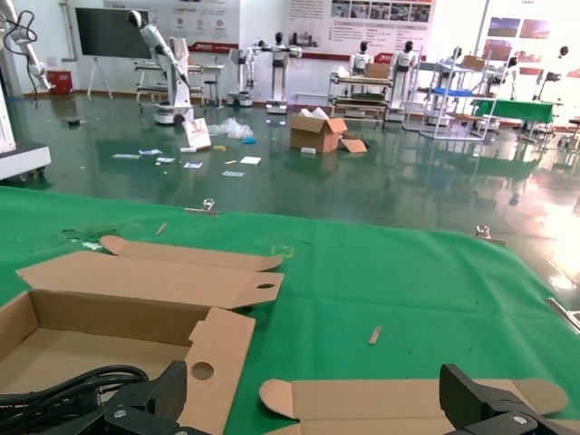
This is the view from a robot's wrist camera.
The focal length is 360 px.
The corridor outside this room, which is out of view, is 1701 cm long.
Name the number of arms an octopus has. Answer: Eight arms
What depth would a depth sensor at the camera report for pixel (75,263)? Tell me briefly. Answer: That's 0.50 m.
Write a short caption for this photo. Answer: Cardboard boxes in a robotics workspace
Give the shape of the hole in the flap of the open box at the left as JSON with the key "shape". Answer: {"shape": "round"}
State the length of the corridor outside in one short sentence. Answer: The corridor outside is 1701 cm long.
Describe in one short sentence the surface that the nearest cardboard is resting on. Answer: It is resting on a surface covered with a green sheet.
